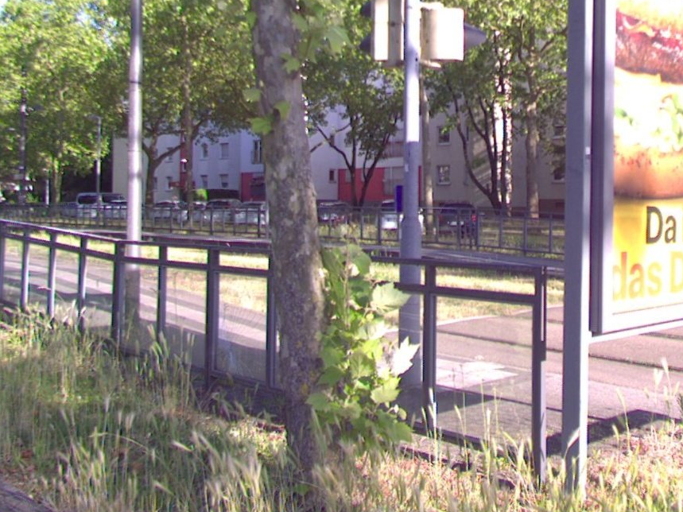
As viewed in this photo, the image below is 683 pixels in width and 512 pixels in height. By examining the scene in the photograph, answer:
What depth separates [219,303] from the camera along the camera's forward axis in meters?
10.6

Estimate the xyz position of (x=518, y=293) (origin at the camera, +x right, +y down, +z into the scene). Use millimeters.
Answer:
(2638, 560, 11609)

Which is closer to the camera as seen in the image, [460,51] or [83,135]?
[460,51]

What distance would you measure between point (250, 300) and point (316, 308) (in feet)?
5.42

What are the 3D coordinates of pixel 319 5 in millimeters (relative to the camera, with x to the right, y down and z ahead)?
(-92, -1044, 3372)

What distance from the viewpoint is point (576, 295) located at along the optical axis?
37.4 feet

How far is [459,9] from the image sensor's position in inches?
221

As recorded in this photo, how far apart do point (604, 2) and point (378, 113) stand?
123ft

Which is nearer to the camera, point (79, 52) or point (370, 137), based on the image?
point (79, 52)

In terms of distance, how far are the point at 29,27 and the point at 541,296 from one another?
33837 mm

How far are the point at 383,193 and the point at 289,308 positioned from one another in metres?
50.6

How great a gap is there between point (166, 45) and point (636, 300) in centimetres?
2651

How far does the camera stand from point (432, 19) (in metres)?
5.69

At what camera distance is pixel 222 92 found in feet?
125

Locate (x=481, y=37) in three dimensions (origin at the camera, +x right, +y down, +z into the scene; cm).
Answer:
(104, -158, 573)

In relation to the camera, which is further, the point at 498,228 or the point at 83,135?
the point at 83,135

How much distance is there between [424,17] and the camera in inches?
226

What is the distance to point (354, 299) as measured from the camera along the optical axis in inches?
444

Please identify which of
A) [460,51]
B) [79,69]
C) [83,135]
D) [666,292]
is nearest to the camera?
[460,51]

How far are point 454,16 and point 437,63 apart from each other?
353mm

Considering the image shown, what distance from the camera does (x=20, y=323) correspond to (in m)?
8.53

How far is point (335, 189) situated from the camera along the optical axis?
2496 inches

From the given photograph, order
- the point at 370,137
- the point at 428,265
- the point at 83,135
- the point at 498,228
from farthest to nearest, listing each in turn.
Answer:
the point at 83,135
the point at 370,137
the point at 498,228
the point at 428,265
